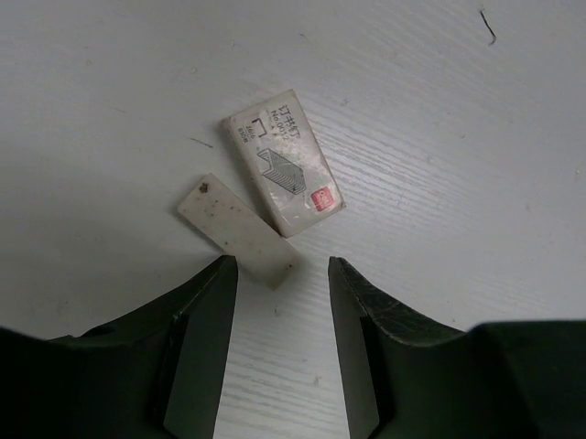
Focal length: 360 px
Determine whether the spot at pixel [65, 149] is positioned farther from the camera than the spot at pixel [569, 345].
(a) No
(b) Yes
(b)
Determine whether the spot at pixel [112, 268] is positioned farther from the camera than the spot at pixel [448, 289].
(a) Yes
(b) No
(b)
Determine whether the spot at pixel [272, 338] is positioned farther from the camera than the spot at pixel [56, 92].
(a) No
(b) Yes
(b)
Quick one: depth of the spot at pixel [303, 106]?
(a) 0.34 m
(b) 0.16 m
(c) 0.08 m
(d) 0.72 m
(b)
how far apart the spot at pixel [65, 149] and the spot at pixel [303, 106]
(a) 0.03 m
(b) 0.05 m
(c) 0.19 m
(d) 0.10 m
(d)
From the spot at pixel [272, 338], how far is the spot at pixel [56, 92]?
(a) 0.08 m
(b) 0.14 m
(b)
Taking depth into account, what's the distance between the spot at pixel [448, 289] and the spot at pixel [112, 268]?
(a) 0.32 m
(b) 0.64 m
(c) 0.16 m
(c)
